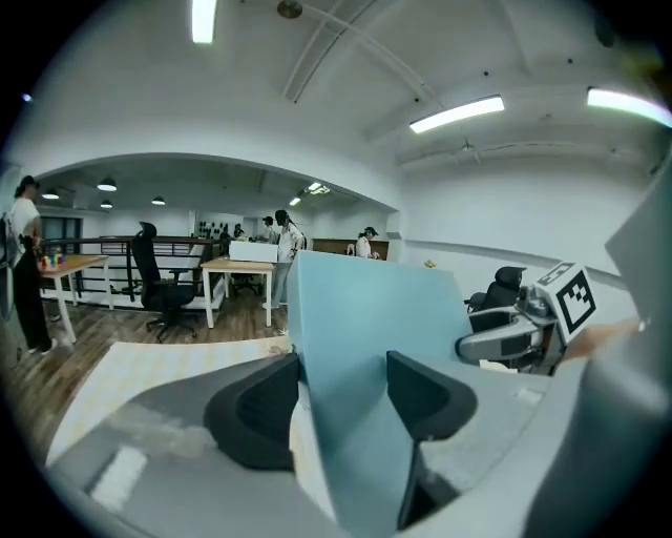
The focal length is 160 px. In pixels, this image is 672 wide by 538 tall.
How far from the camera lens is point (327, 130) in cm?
210.3

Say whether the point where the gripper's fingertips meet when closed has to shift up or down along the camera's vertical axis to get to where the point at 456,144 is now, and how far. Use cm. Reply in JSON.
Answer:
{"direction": "up", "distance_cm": 226.3}

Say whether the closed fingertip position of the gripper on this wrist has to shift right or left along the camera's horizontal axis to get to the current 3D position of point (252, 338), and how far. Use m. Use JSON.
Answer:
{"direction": "left", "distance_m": 0.968}

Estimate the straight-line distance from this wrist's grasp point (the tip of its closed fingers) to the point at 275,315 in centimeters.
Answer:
230.8

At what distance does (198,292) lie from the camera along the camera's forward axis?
1980 millimetres

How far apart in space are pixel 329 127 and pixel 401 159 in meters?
1.67

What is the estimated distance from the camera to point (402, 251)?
133.53 inches

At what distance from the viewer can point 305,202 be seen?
19.405 feet

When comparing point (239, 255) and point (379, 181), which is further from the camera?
point (379, 181)

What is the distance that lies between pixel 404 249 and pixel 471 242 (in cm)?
143.0

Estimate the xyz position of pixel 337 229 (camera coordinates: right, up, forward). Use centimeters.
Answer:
(-16.8, 161.8, 556.6)

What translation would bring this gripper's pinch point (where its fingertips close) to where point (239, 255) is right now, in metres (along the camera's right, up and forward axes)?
(-1.321, 0.296, 1.719)

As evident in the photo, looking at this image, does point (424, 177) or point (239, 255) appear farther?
point (424, 177)

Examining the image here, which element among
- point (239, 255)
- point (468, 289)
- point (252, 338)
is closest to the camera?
point (252, 338)

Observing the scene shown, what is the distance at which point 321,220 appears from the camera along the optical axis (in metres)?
6.26

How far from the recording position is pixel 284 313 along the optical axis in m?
2.25

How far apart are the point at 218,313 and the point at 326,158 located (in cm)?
285.0

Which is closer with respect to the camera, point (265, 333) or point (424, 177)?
point (265, 333)

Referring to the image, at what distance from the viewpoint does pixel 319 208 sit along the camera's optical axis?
20.612 ft

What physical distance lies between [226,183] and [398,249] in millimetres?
6254

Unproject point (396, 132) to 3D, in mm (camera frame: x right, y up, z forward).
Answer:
(893, 2350, 2039)

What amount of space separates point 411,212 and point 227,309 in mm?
3856

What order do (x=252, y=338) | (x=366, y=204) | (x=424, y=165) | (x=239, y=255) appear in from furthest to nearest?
(x=366, y=204) → (x=424, y=165) → (x=239, y=255) → (x=252, y=338)

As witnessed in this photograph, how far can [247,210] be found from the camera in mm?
5205

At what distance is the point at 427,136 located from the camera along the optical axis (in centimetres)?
205.1

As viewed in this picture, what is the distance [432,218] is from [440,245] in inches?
22.15

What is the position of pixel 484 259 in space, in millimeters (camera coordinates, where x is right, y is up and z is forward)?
(2341, 260, 2099)
